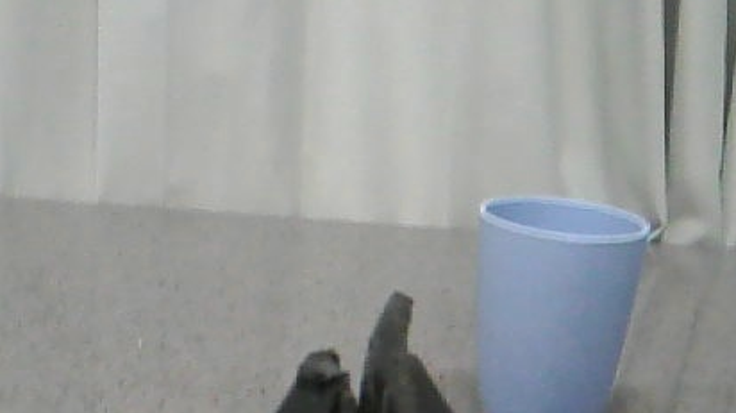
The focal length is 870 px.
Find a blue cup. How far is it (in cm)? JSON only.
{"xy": [561, 260], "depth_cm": 37.8}
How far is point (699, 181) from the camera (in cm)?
80.9
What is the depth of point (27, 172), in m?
0.794
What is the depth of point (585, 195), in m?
0.818
